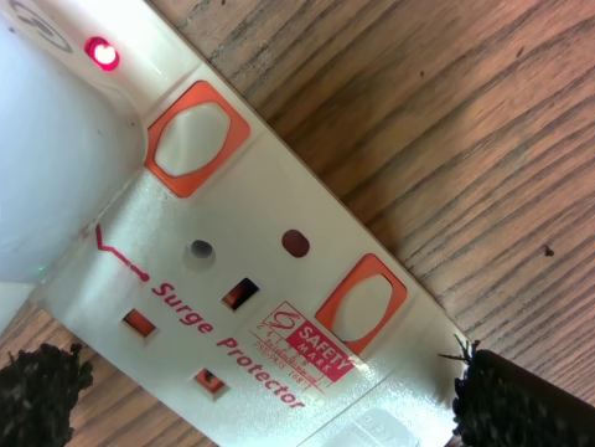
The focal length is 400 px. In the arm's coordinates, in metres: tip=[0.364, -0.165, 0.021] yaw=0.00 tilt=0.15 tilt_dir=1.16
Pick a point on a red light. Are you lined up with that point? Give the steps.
Red light: at (98, 49)
Spot straight below the gripper: (272, 367)
Gap right in the picture ≈ -0.033 m
Gap up in the picture ≈ 0.070 m
Picture right, in the arm's axes = (cos(yaw), sin(yaw)) = (cos(0.00), sin(0.00)) = (1.000, 0.000)
Picture up, in the arm's axes = (-sin(yaw), cos(yaw)) = (0.000, 1.000)
Move = gap right * picture right + gap up * picture up = -0.033 * (1.000, 0.000) + 0.070 * (0.000, 1.000) = (-0.033, 0.070) m
Goal = tip + move = (0.364, -0.165) + (-0.033, 0.070) = (0.331, -0.095) m
Distance to move = sqrt((-0.033)^2 + 0.070^2) = 0.077 m
Lined up (within 0.02 m)? 0.077 >= 0.02, so no
